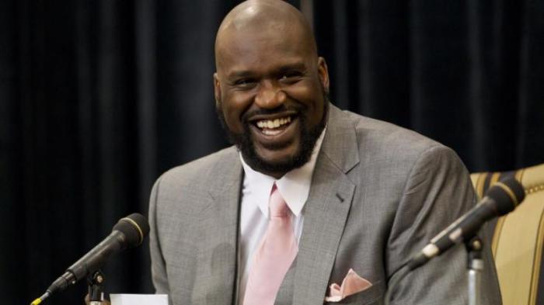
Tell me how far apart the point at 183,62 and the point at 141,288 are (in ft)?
3.07

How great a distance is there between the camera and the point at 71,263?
828 centimetres

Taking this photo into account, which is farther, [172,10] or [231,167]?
[172,10]

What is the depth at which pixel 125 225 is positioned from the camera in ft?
15.9

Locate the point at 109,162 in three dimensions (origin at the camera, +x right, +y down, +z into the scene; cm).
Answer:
(-65, 4, 815)

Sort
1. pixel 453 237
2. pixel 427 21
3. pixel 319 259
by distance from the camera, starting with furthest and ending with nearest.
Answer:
pixel 427 21
pixel 319 259
pixel 453 237

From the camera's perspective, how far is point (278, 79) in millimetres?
5574

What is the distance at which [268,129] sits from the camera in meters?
5.65

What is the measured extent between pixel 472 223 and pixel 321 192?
1819 millimetres

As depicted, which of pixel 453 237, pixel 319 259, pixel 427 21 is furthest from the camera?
pixel 427 21

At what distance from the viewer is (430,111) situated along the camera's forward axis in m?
7.09

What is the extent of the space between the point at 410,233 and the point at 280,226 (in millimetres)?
561

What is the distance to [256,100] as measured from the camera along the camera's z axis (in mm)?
5598

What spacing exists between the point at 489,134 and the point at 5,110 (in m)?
2.12

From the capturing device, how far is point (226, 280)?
226 inches

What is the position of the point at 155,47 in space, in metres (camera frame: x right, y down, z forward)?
(-0.47, -0.42, 8.11)

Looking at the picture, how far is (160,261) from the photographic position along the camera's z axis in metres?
6.30

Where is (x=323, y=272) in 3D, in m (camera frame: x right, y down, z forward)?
(0.14, 0.32, 5.37)

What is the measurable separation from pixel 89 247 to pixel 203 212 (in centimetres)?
225

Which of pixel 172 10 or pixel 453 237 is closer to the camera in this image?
pixel 453 237

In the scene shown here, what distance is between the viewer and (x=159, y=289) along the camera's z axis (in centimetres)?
631

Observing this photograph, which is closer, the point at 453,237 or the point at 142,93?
the point at 453,237

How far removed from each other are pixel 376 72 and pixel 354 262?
197 centimetres
